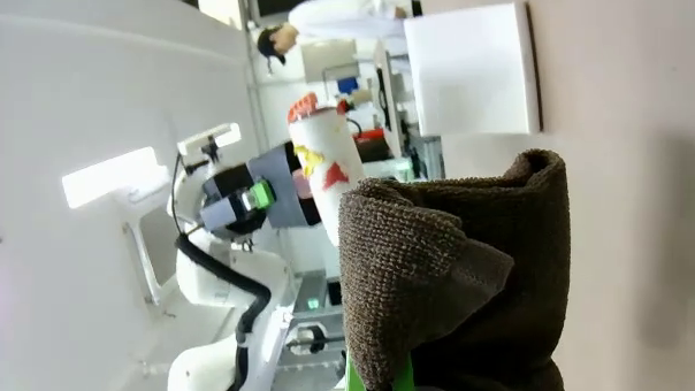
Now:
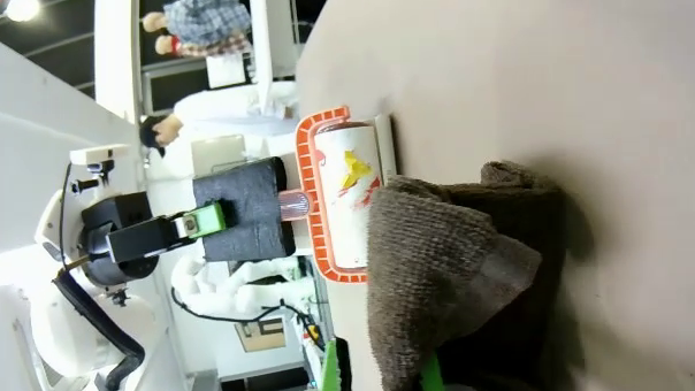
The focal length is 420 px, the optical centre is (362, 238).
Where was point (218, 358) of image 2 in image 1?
[326, 258]
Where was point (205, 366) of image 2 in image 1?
[313, 266]
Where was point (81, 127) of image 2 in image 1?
[187, 36]
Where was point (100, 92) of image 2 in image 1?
[202, 2]
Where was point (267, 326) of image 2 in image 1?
hidden
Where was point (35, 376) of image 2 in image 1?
[144, 278]
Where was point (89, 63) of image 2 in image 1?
out of view
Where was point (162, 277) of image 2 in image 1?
hidden
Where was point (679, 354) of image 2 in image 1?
out of view
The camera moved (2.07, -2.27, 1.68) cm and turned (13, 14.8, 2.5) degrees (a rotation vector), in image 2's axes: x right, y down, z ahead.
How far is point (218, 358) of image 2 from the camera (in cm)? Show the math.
Match in image 1: (326, 258)
Lens distortion: too large to triangulate
Estimated depth ≈ 510.0 cm
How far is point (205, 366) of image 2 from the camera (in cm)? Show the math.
Match in image 1: (313, 266)
Lens distortion: too large to triangulate
Estimated depth ≈ 507.9 cm
